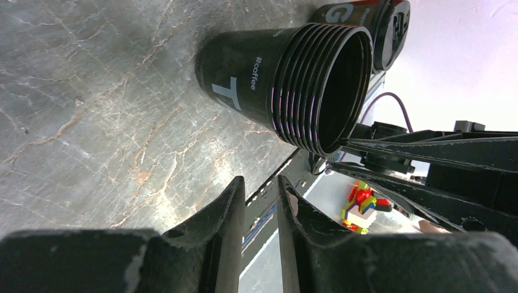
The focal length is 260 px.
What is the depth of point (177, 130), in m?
0.233
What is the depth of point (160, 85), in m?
0.206
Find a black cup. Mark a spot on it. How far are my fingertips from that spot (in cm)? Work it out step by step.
Where the fingertips would meet: at (259, 180), depth ~ 14.9 cm
Black cup: at (248, 61), depth ~ 18.1 cm
Ahead = object depth - fingertip depth = 18.1 - 14.9 = 3.2 cm
Right of the fingertips ~ -0.8 cm
Down from the fingertips ~ -7.8 cm
Straight-line distance = sqrt(ahead**2 + right**2 + down**2) = sqrt(3.2**2 + (-0.8)**2 + (-7.8)**2) = 8.5 cm
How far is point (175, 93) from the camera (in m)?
0.219
